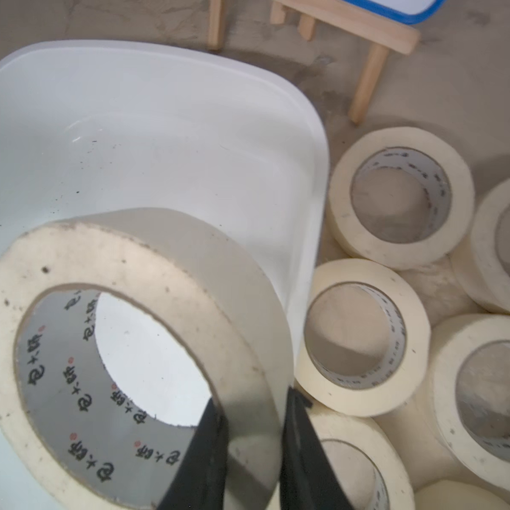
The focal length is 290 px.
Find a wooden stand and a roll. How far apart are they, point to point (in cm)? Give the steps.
Wooden stand: pixel (388, 34), depth ~ 21.7 cm
Roll: pixel (408, 149), depth ~ 25.4 cm
Gap in the image plane ~ 7.8 cm
Depth gap = 25.4 - 21.7 = 3.7 cm
Straight-line distance = sqrt(gap in the image plane**2 + depth gap**2) = sqrt(7.8**2 + 3.7**2) = 8.6 cm
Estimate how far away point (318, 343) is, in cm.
27.6
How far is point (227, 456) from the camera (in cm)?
8.0
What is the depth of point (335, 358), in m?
0.273
